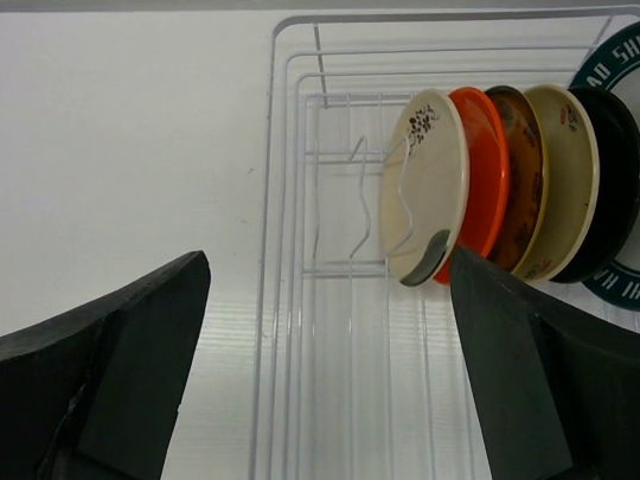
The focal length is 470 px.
1. Would the orange-red plate at (486, 136) mostly fit inside a crop of the image's left half?
no
2. Which way should a virtual pan shift the view, left or right, so that the orange-red plate at (486, 136) drifts toward the centre?
right
